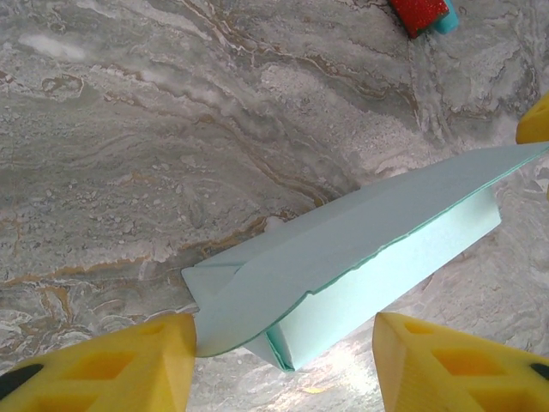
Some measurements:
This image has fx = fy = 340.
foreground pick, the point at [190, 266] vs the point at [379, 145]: the point at [190, 266]
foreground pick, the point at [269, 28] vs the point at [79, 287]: the point at [79, 287]
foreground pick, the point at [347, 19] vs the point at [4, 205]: the point at [4, 205]
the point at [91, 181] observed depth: 19.6 centimeters
